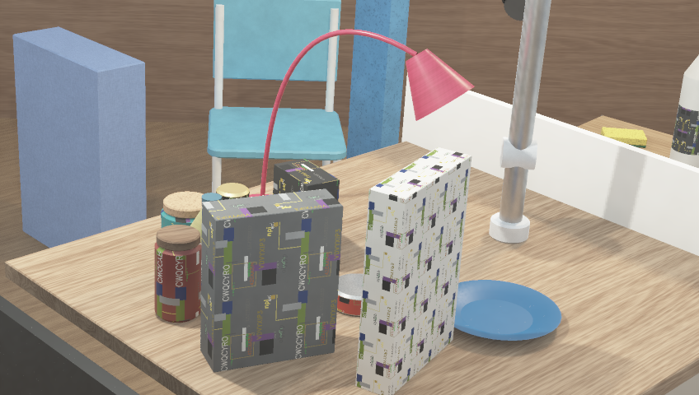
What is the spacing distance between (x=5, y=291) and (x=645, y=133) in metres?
2.008

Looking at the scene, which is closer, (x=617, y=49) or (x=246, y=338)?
(x=246, y=338)

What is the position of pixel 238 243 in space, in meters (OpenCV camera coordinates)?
(-0.147, 0.062, 1.608)

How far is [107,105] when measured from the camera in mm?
3696

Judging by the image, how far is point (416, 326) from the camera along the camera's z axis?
1.657 metres

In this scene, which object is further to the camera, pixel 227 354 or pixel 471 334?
pixel 471 334

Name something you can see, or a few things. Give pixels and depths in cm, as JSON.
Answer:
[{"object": "box", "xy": [269, 278], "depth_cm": 164.8}]

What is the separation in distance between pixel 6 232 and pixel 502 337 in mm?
2810

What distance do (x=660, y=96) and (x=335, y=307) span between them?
13.407ft

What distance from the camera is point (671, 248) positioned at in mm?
2138

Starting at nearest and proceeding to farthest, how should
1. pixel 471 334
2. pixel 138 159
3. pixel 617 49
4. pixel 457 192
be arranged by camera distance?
pixel 457 192
pixel 471 334
pixel 138 159
pixel 617 49

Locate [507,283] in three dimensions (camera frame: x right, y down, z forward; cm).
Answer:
(25.2, 13.8, 193.9)

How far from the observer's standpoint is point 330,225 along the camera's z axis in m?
1.653

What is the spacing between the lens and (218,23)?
158.09 inches

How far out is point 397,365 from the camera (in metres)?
1.633

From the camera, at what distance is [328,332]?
1721 mm

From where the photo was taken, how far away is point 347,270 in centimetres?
198.6

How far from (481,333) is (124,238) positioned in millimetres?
645
